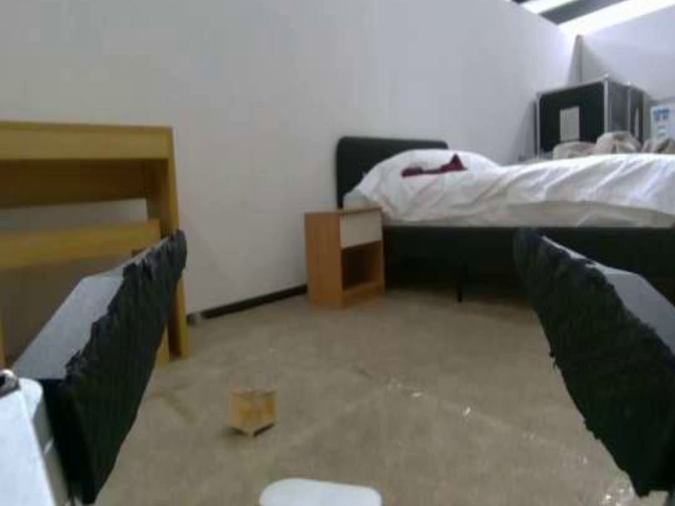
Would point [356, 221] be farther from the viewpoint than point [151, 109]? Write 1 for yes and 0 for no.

1

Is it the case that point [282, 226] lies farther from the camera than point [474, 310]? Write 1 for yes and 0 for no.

1

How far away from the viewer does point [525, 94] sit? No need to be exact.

It's 16 feet away.

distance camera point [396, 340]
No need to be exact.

That's 6 feet.

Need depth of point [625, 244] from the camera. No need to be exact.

It's roughly 6 feet from the lens.

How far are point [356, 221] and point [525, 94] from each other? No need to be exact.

roughly 12 feet

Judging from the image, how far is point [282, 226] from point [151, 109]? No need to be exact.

Around 3 feet, point to point.

